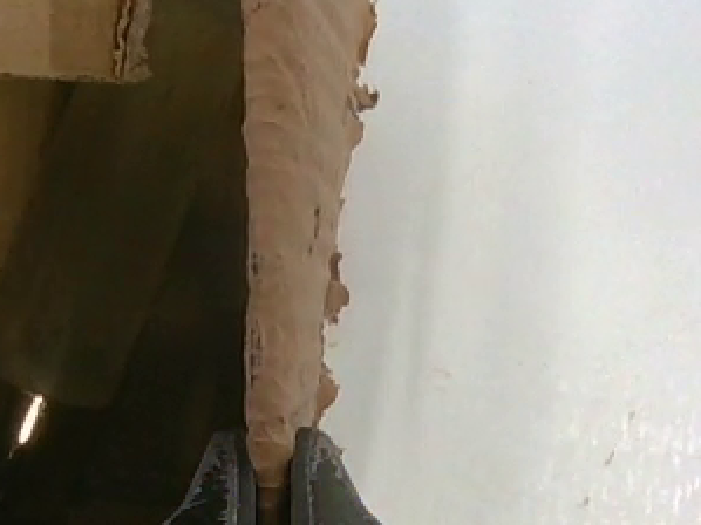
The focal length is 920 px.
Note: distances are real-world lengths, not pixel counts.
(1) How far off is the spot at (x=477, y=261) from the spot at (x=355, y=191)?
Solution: Around 45 mm.
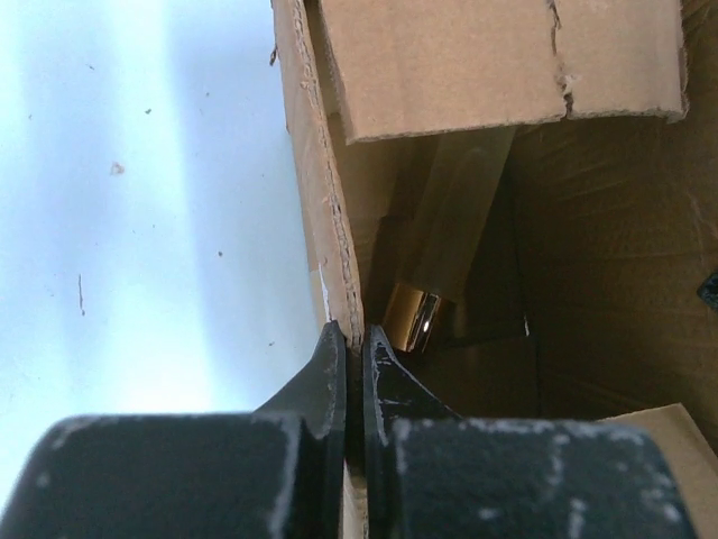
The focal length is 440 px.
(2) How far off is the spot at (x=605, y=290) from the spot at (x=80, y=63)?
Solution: Around 344 mm.
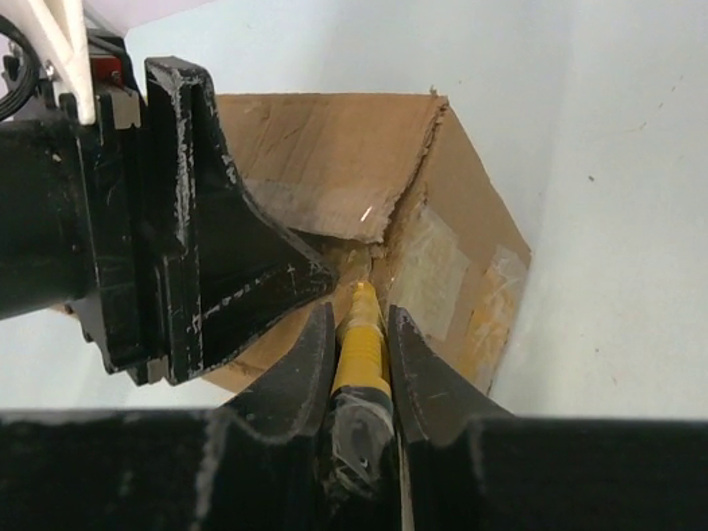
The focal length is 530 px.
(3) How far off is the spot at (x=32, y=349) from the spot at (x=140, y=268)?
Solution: Around 563 mm.
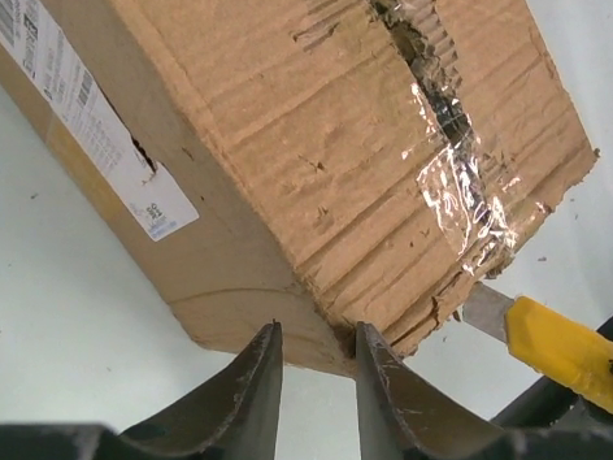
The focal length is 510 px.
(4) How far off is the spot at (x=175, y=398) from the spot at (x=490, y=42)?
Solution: Around 239 mm.
